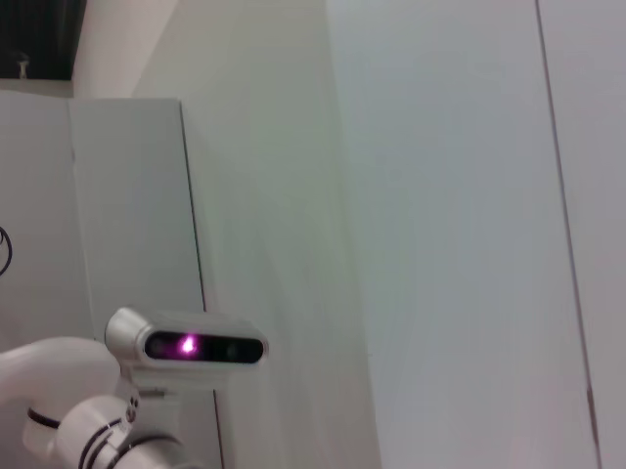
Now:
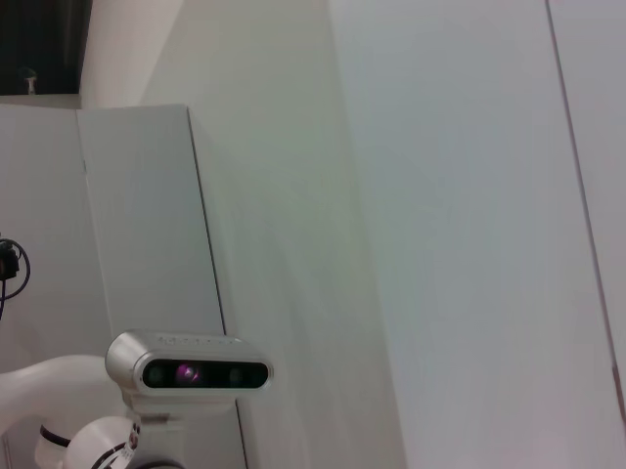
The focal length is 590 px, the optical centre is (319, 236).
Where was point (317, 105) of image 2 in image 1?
[310, 109]
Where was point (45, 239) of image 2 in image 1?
[30, 228]
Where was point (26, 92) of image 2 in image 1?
[18, 76]
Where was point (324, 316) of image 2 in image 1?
[307, 319]
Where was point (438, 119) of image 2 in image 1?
[429, 134]
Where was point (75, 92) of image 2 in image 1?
[68, 78]
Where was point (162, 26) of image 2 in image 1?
[159, 20]
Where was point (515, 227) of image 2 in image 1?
[499, 245]
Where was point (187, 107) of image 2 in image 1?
[180, 102]
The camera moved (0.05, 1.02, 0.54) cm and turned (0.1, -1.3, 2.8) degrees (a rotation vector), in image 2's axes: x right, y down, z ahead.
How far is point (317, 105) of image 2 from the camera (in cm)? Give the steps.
Match in image 1: (310, 109)
Lens distortion: small
Corrected for the turn = (310, 109) rotated by (-0.1, 1.3, -2.8) degrees = (317, 110)
Parallax in y = 110 - 105 = 5 px, too small to triangulate
Estimated depth ≈ 116.6 cm
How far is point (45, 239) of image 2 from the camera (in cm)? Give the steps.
Match in image 1: (30, 228)
Lens distortion: small
Corrected for the turn = (30, 228) rotated by (-0.1, 1.3, -2.8) degrees = (46, 243)
Parallax in y = 243 - 239 = 4 px, too small to triangulate
Estimated depth ≈ 169.7 cm
